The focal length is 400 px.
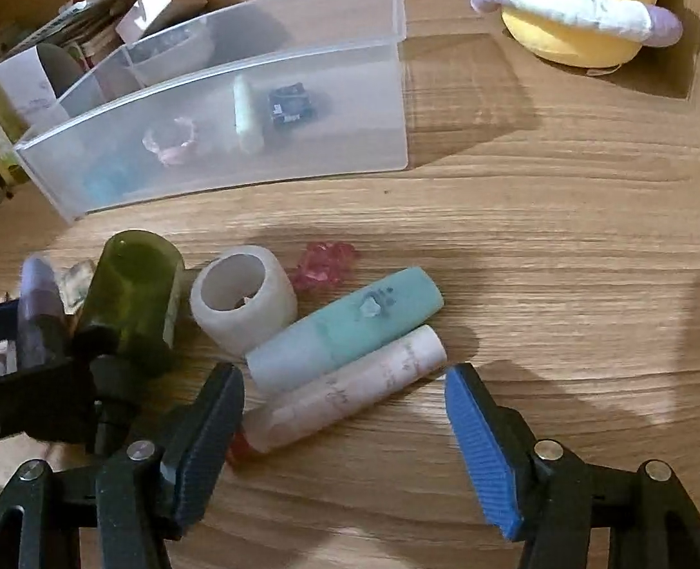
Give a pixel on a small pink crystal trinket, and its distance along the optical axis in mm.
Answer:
[327,265], 166 mm

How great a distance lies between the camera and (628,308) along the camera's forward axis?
126 mm

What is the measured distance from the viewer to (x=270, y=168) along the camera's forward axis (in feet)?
0.669

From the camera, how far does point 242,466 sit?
123 millimetres

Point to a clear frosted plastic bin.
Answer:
(286, 65)

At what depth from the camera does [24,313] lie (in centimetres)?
12.0

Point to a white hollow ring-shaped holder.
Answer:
(243, 304)

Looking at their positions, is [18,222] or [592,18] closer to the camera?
[592,18]

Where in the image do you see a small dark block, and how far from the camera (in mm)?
(292, 107), 170 mm

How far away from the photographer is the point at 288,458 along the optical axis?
122 mm

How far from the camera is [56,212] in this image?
10.51 inches

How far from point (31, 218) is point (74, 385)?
28.4 cm

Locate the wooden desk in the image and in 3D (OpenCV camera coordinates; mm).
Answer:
[543,246], at (81, -16, 152)

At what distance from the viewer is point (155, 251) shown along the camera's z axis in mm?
153

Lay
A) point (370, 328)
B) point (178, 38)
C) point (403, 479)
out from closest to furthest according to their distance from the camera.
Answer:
point (403, 479) < point (370, 328) < point (178, 38)

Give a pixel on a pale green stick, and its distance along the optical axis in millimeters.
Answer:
(246, 117), 176 millimeters

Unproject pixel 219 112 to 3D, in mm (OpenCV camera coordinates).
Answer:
(-63, -83, 173)

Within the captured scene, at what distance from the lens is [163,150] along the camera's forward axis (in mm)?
195

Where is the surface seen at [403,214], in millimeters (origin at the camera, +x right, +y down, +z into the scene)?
(24, -32, 178)

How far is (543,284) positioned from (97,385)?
168mm

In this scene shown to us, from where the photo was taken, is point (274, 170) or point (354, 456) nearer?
point (354, 456)

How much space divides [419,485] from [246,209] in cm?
15.9

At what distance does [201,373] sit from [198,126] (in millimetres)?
121
